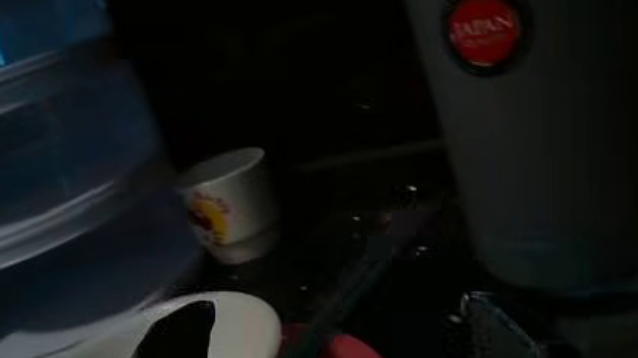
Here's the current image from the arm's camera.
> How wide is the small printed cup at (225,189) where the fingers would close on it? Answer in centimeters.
It measures about 7.4 centimeters.
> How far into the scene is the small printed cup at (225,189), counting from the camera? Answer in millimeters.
Somewhere near 507 millimeters.
